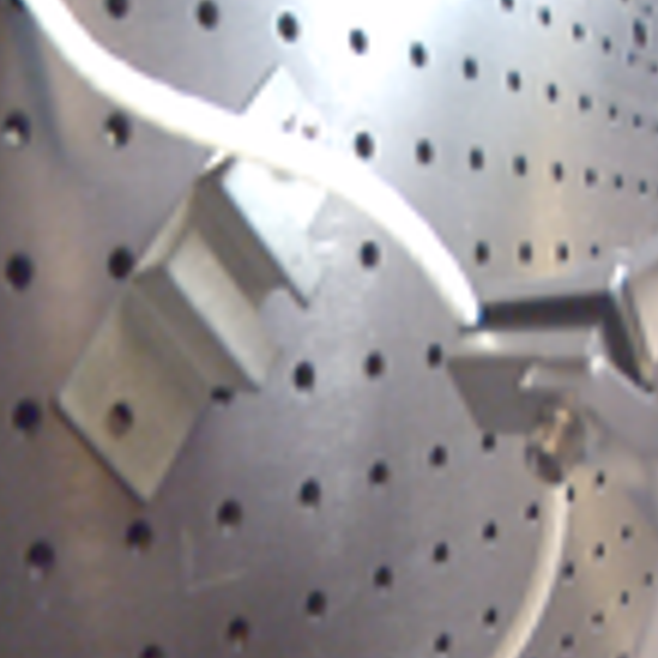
### Say the depth of the surface at x=437, y=437. (in centimeters) Number only.
20.1

### How far is the surface at x=600, y=135 from where the picture was taken? (in centimeters) Number only.
26.3

### What's the distance to the surface at x=123, y=377 from the camera position? (in centimeters) Number only.
14.0

### I'm trying to figure out if the surface at x=636, y=600 or the surface at x=286, y=600 is closer to the camera. Which?
surface at x=286, y=600

### Estimate depth: the surface at x=636, y=87. (in centimeters) Number only.
28.6

### Please estimate how far the surface at x=636, y=87 lies from the surface at x=636, y=600. (in centimeters) Number only.
19.4

